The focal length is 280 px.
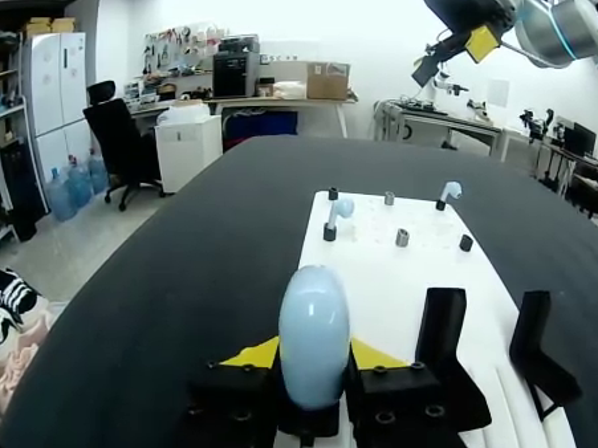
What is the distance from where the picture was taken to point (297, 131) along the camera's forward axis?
296.1 cm

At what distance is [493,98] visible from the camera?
218.6cm

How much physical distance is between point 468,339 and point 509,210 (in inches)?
11.34

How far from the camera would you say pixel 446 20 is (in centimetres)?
25.7

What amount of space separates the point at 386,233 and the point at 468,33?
0.284 meters

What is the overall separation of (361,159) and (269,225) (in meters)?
0.270

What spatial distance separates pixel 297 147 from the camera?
540 millimetres

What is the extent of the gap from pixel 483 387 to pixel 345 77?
246.1cm

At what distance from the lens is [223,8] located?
2.397m

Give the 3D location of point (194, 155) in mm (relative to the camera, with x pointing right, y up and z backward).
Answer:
(-822, 535, -2042)

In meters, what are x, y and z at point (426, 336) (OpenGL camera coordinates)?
(0.058, -0.052, -0.113)

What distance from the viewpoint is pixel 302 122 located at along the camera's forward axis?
2.904 m

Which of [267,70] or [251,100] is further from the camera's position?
[267,70]

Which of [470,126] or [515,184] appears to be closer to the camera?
[515,184]

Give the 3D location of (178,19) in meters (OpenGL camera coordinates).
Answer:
(-1.496, 2.462, -2.467)

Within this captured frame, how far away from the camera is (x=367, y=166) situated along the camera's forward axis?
437 millimetres

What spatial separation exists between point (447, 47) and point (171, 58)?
3461 millimetres

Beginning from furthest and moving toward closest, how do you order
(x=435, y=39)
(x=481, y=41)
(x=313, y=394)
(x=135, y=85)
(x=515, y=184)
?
1. (x=135, y=85)
2. (x=435, y=39)
3. (x=515, y=184)
4. (x=481, y=41)
5. (x=313, y=394)

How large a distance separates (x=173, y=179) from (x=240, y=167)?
2.018 metres

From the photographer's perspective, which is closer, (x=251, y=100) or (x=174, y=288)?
(x=174, y=288)

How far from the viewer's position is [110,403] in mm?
101

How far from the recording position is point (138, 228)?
26.4 cm

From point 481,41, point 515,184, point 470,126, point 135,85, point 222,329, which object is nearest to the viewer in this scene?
point 222,329
